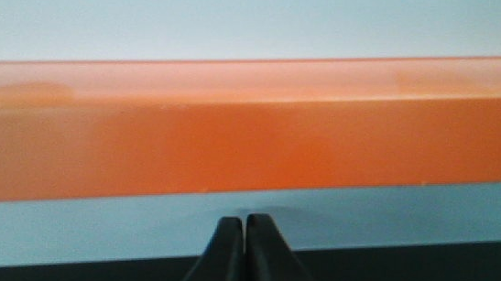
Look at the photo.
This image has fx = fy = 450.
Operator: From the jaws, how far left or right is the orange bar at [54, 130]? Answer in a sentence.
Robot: With respect to the gripper tips, the lateral displacement of the orange bar at [54, 130] is 41 millimeters left.
